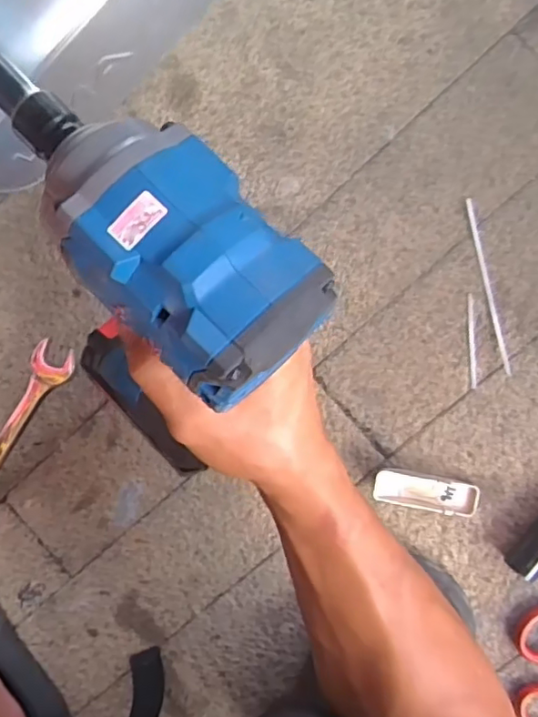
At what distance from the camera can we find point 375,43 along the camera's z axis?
0.472 m

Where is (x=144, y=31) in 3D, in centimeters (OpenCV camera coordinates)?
(-5.7, -14.9, 26.4)

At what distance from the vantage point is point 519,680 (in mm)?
495

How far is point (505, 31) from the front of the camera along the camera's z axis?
45.8 cm

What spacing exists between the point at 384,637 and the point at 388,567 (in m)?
0.033

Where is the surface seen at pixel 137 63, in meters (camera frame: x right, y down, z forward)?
(-0.062, -0.140, 0.276)

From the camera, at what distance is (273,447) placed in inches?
10.21

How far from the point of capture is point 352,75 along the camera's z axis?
47.6 centimetres

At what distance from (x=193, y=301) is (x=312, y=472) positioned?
124 mm

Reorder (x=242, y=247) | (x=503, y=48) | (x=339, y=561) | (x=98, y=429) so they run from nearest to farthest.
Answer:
(x=242, y=247) < (x=339, y=561) < (x=503, y=48) < (x=98, y=429)

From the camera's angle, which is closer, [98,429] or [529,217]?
[529,217]

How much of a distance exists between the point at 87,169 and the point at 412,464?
386 millimetres

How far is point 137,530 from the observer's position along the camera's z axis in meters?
0.531

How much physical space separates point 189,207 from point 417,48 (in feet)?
1.236

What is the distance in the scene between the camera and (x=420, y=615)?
29.3 centimetres

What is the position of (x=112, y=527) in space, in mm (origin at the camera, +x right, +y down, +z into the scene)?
(-144, 155, 533)

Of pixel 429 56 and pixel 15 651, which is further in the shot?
pixel 15 651

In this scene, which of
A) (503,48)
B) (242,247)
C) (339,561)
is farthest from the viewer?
(503,48)

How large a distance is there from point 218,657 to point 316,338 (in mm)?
305

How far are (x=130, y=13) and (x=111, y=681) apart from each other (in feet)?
1.793

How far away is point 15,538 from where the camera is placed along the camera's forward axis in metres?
0.546

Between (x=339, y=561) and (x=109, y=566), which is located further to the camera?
(x=109, y=566)

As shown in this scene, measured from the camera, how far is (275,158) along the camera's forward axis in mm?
491
